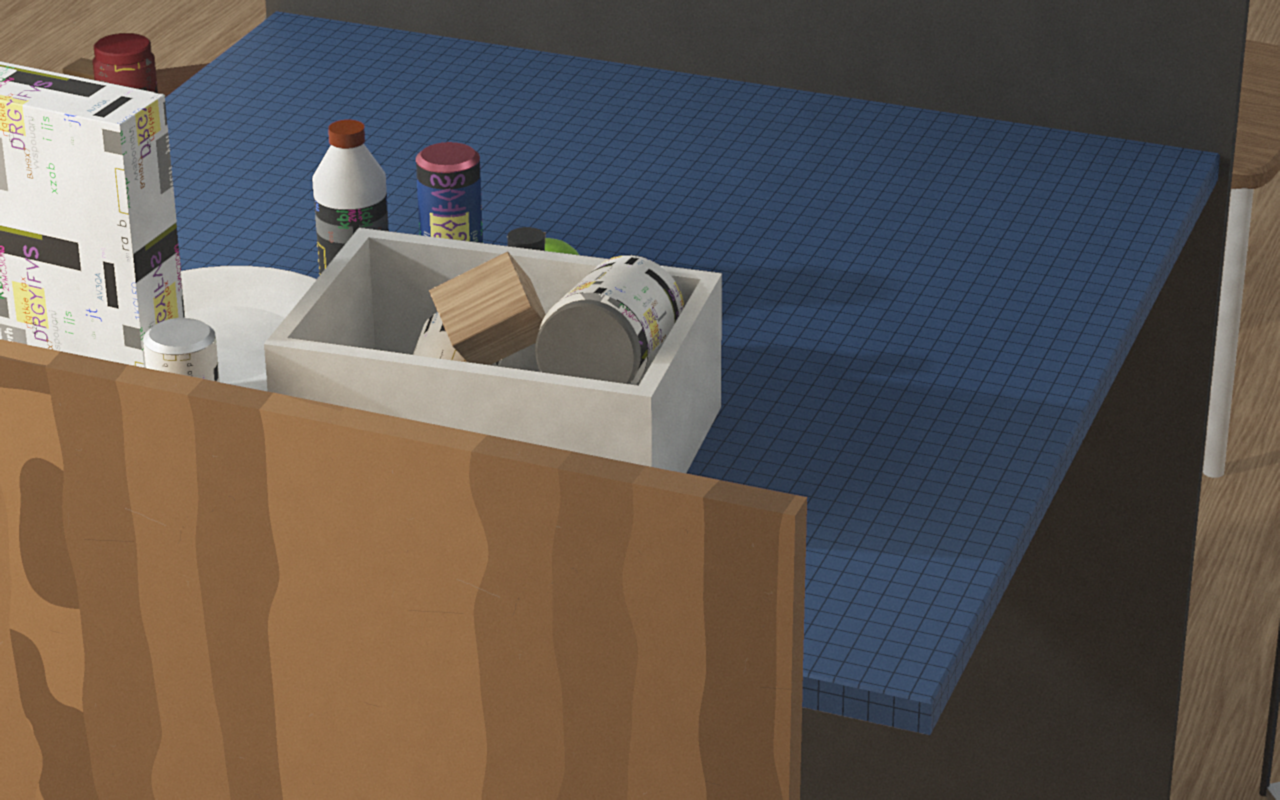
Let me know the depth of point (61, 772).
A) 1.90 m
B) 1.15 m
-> A
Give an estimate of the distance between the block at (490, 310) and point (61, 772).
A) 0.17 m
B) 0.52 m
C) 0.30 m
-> B
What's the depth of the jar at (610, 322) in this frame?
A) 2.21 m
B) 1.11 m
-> A
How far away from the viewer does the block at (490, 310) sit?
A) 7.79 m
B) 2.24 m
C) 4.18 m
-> B
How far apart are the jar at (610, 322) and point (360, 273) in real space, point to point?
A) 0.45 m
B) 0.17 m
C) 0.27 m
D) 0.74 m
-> C
